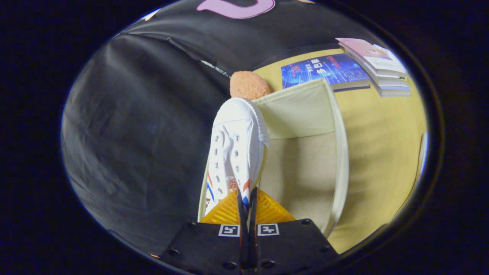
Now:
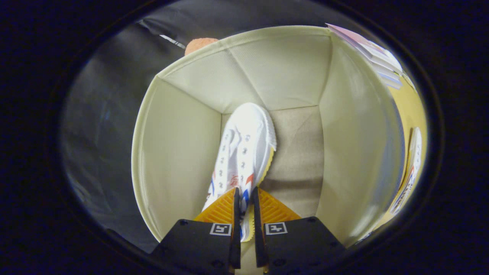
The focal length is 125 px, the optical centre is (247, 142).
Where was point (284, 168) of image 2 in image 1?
[305, 179]
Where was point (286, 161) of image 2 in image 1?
[309, 175]
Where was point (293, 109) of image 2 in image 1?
[315, 134]
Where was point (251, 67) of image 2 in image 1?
[278, 110]
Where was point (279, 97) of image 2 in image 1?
[302, 126]
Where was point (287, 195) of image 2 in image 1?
[307, 203]
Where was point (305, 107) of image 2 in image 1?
[324, 132]
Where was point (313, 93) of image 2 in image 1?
[326, 121]
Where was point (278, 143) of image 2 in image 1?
[303, 161]
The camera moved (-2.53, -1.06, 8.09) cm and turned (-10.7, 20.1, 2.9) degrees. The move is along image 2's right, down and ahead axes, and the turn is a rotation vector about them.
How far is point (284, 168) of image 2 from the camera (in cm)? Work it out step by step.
In image 1: (305, 179)
Lens distortion: too large to triangulate
Depth ~ 22.0 cm
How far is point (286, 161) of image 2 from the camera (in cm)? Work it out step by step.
In image 1: (309, 175)
Lens distortion: too large to triangulate
Depth ~ 21.8 cm
